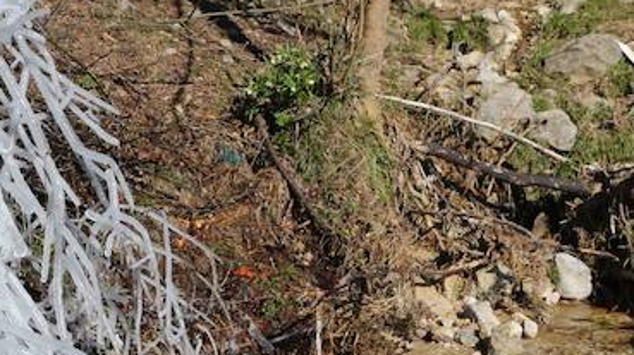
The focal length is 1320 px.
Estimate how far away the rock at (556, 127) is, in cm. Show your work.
Opposite edges: (528, 129), (578, 129)
Real span: about 24.4 cm
Span in pixels = 578 - 528 = 50 px
Distance from the camera = focal length * real span / span in pixels = 1320 * 24.4 / 50 = 644.2 cm
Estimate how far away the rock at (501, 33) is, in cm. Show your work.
Opposite edges: (488, 8), (505, 63)
Real span: about 32.6 cm
Span in pixels = sqrt((505 - 488)^2 + (63 - 8)^2) = 58 px
Distance from the camera = focal length * real span / span in pixels = 1320 * 32.6 / 58 = 741.9 cm
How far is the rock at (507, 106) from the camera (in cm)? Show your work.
Opposite edges: (472, 107), (534, 107)
Real span: about 31.0 cm
Span in pixels = 534 - 472 = 62 px
Distance from the camera = focal length * real span / span in pixels = 1320 * 31.0 / 62 = 660.0 cm
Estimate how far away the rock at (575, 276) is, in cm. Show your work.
Opposite edges: (570, 253), (570, 300)
Real span: about 21.2 cm
Span in pixels = 300 - 253 = 47 px
Distance from the camera = focal length * real span / span in pixels = 1320 * 21.2 / 47 = 595.4 cm
